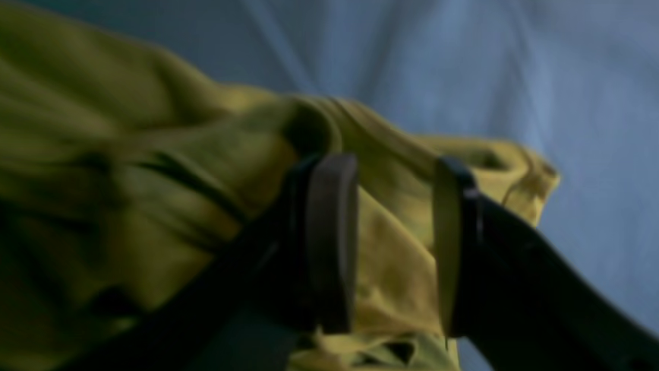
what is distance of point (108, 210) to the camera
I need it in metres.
About 0.176 metres.
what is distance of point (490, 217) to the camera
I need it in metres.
About 0.083 metres.
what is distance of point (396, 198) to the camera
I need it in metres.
About 0.178 metres.
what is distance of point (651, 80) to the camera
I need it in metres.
About 0.270 metres.
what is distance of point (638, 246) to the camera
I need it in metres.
About 0.241 metres.
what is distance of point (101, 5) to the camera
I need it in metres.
About 0.221 metres.
